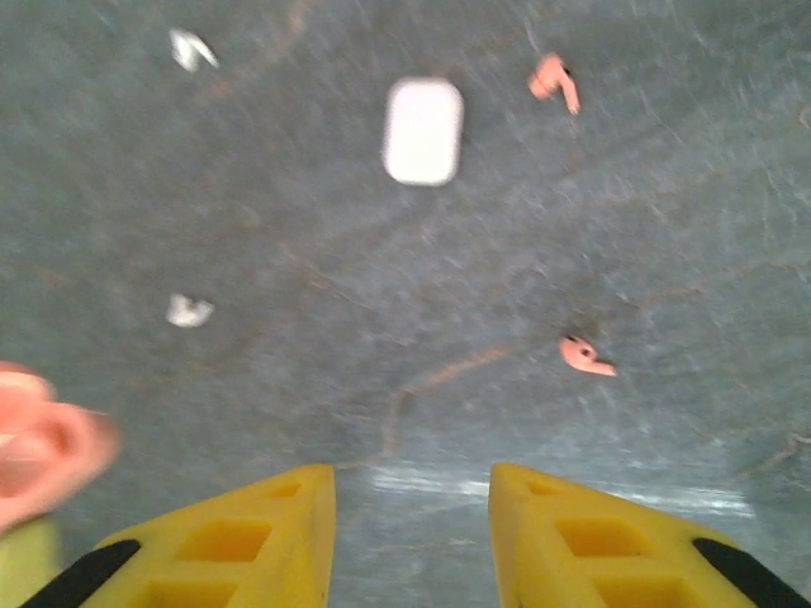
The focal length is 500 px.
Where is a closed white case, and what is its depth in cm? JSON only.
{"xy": [421, 131], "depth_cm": 28.8}
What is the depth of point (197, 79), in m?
0.365
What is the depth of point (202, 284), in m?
0.377
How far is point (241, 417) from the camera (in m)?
0.374
